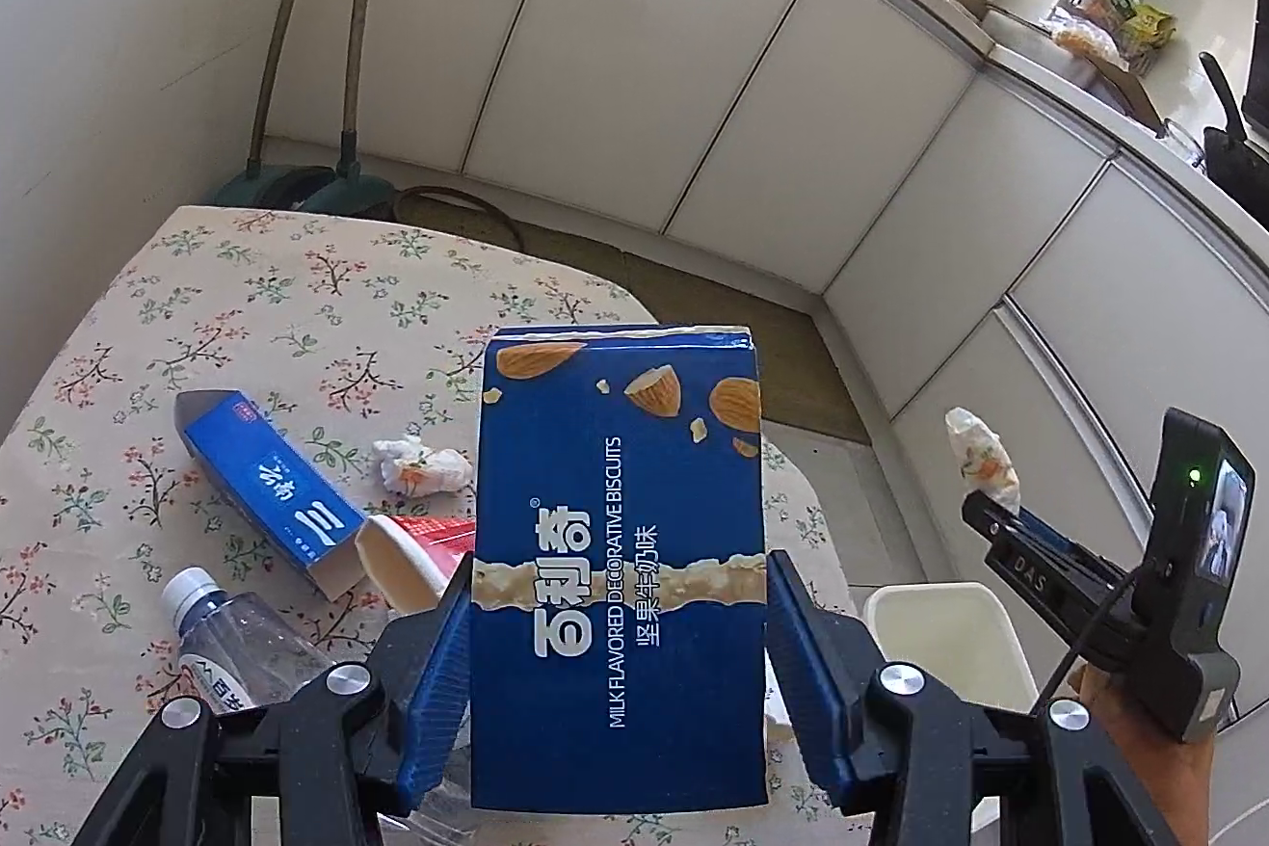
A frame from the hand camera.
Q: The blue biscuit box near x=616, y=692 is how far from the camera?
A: 9.6 centimetres
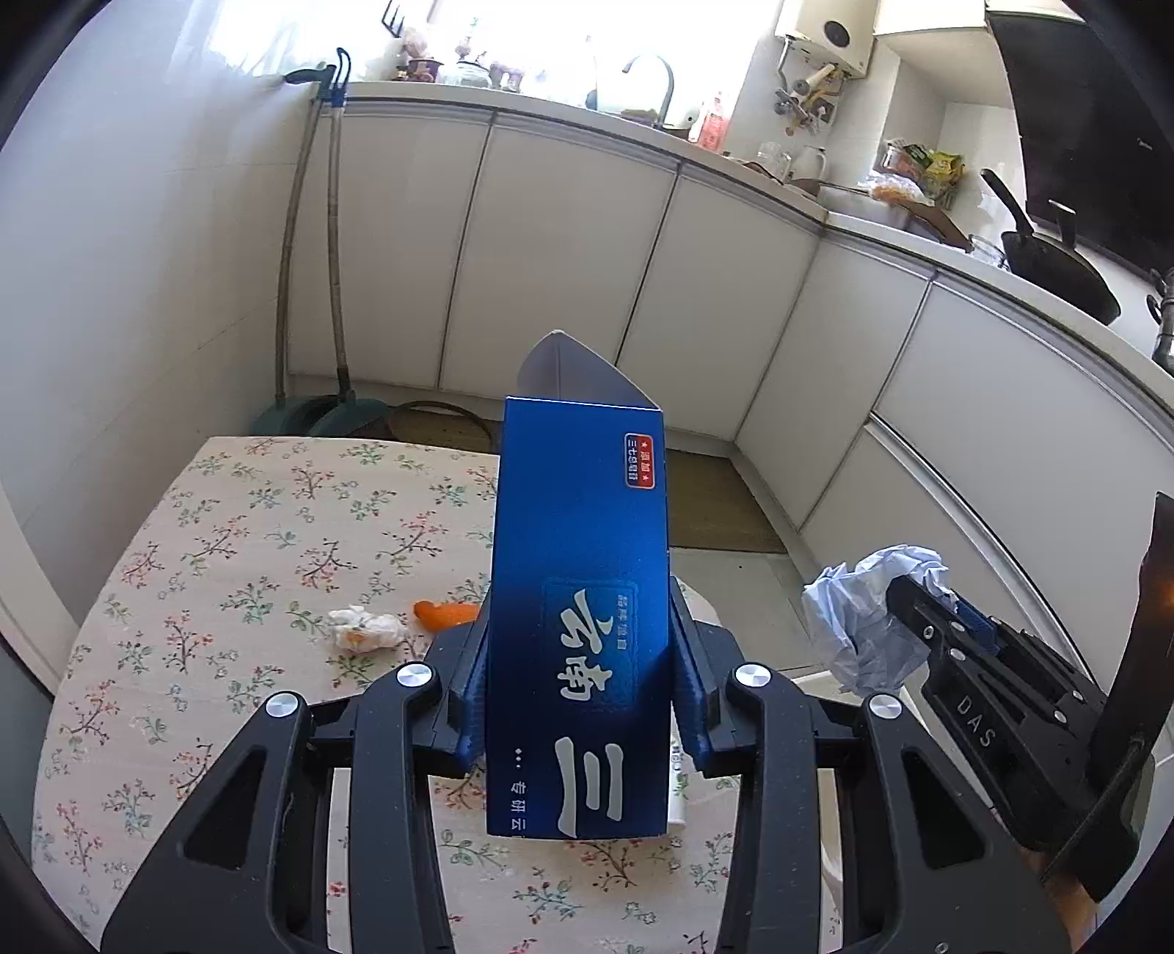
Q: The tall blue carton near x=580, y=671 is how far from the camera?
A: 8.9 centimetres
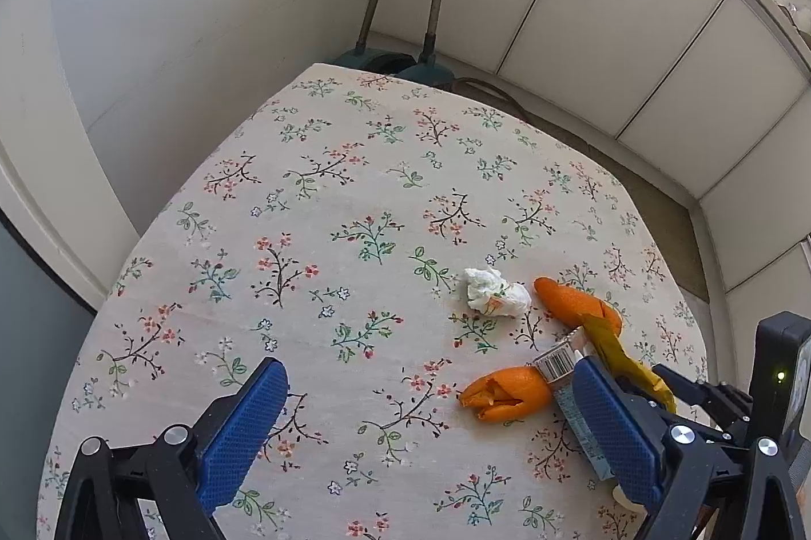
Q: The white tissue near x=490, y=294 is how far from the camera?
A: 25.1 centimetres
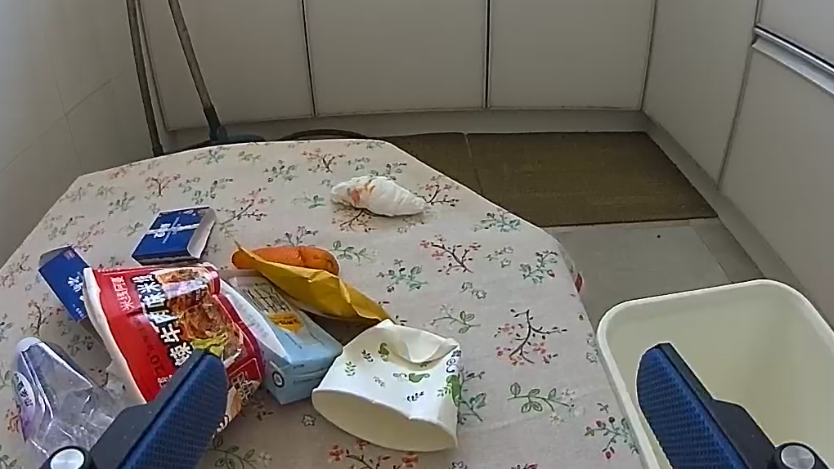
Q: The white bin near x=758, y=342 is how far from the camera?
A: 40.2 centimetres
